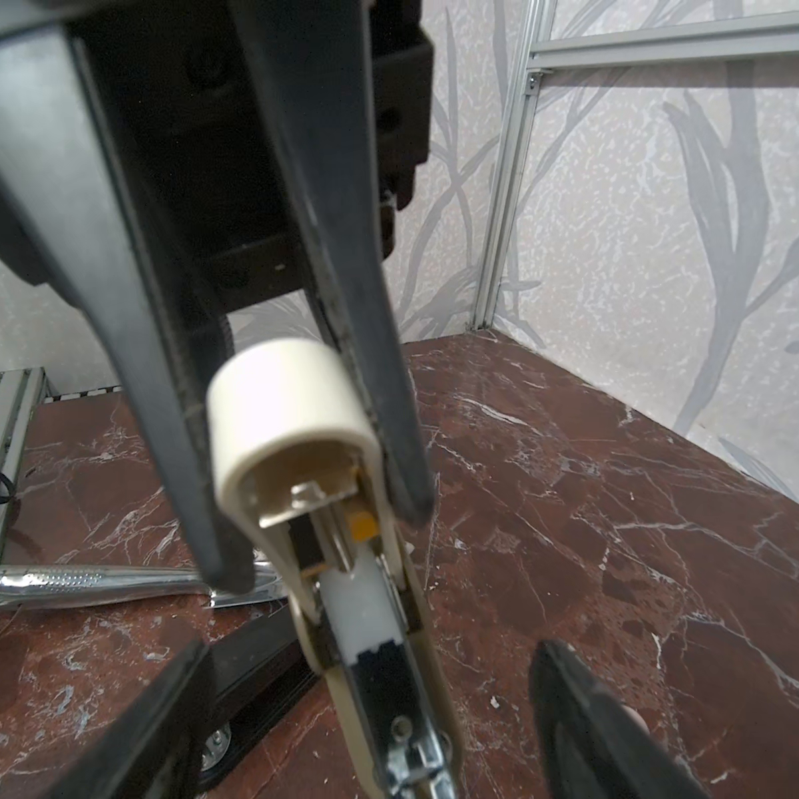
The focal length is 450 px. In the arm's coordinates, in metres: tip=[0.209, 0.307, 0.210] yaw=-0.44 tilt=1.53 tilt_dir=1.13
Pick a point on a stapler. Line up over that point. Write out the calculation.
Stapler: at (284, 415)
Spot straight below the gripper: (361, 660)
Gap right in the image ≈ -0.012 m
Gap up in the image ≈ -0.011 m (measured parallel to the ground, though from here the point appears above the landing spot)
Image right, in the arm's axes = (cos(yaw), sin(yaw)) = (cos(-0.44), sin(-0.44)) = (0.905, -0.426)
Image up, in the arm's axes = (-sin(yaw), cos(yaw)) = (0.426, 0.905)
Move = gap right · image right + gap up · image up = -0.012 · (0.905, -0.426) + (-0.011) · (0.426, 0.905) = (-0.016, -0.005) m
Goal = tip + move = (0.209, 0.307) + (-0.016, -0.005) = (0.193, 0.302) m
Distance to move = √((-0.016)² + (-0.005)²) = 0.017 m
Lined up before the move (within 0.02 m)? 0.017 < 0.02, so yes
